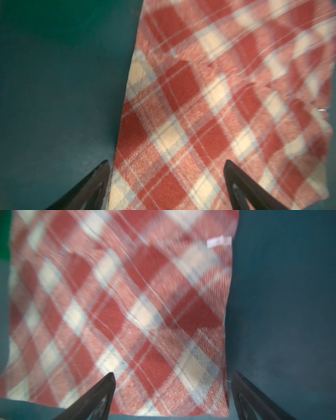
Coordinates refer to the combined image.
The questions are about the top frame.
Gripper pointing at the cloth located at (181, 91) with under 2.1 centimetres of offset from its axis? nope
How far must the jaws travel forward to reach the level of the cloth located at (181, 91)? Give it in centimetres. The cloth located at (181, 91) lies ahead of the gripper tips, along the gripper axis, by 9.8 centimetres.
